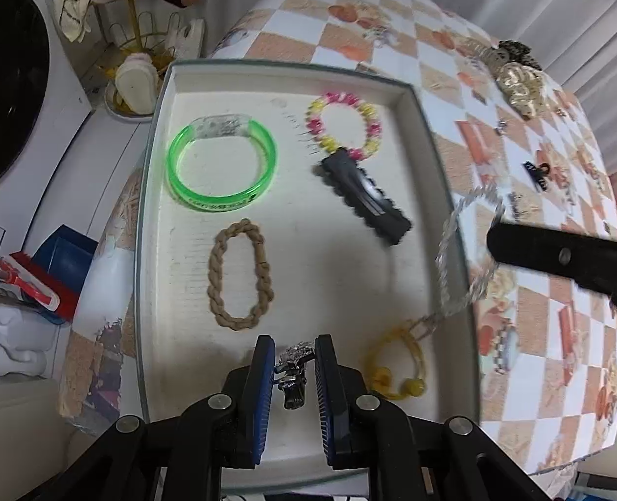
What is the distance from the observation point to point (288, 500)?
390 mm

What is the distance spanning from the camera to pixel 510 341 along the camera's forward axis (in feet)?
0.741

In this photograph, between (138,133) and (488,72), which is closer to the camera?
(488,72)

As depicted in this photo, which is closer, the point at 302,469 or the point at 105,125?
the point at 302,469

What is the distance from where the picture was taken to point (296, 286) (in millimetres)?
191

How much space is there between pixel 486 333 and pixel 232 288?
0.689 feet

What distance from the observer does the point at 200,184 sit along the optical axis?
196 mm

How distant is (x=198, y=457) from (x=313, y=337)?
0.134 m

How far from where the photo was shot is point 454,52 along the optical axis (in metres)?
0.354

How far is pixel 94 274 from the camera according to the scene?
0.171 m

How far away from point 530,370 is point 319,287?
0.768ft

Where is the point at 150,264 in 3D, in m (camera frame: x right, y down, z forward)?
(-0.094, 0.008, 0.163)

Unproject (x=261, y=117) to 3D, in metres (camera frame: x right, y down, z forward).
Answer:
(-0.036, -0.106, 0.223)

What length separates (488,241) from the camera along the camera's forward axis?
11.5 centimetres

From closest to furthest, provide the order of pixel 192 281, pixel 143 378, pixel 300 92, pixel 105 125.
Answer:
pixel 143 378, pixel 192 281, pixel 300 92, pixel 105 125

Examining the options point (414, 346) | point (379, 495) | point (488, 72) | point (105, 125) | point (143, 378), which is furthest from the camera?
point (105, 125)

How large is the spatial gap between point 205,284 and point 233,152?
0.097 m

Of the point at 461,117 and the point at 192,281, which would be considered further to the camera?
the point at 461,117

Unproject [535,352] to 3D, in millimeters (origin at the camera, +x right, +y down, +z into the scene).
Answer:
(232, 98, 230)

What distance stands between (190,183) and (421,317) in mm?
190

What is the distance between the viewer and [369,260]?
0.682 feet

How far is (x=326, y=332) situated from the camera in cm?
18.7

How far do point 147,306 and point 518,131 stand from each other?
0.472 metres
